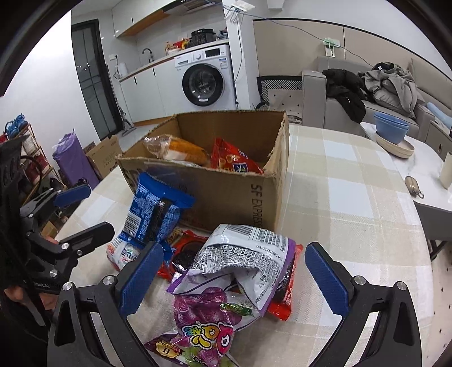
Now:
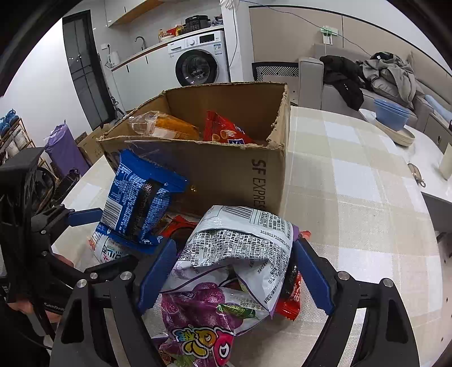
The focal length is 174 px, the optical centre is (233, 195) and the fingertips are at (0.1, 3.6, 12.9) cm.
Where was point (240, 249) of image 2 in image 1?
[237, 260]
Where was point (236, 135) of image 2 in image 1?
[240, 160]
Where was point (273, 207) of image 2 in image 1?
[269, 224]
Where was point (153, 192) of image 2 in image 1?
[165, 208]
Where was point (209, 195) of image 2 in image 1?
[215, 212]
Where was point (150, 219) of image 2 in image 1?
[163, 229]
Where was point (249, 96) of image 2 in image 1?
[251, 124]
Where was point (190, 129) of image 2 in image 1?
[199, 151]
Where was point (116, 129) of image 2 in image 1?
[132, 148]
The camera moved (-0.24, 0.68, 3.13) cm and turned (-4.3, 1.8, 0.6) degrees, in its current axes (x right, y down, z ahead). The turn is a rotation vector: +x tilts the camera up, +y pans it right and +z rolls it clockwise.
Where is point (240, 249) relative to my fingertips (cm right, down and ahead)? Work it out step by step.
Match in image 1: (237, 260)
Lens distortion: small
Without the rotation = (237, 260) rotated by (4.3, -1.8, -0.6) degrees = (232, 245)
Disparity in x = 232 − 240 = -8 px, too small to triangulate
Depth by eye ≈ 9.8 cm
Right of the camera ≈ 0.4 cm
Down from the camera ≈ 3.2 cm
From the fingertips = (right, down, depth) − fingertips = (0.4, 3.2, 9.8) − (0.1, 3.6, 12.9) = (0.3, -0.4, -3.1) cm
Between the fingers? maybe
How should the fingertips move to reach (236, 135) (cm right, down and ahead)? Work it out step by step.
Match in image 1: (240, 160)
Lens distortion: too large to triangulate
Depth by eye ≈ 21.7 cm
Right of the camera ≈ 0.3 cm
Down from the camera ≈ -7.8 cm
From the fingertips = (right, down, depth) − fingertips = (0.3, -7.8, 21.7) − (0.1, 3.6, 12.9) = (0.2, -11.4, 8.8) cm
Between the fingers? no
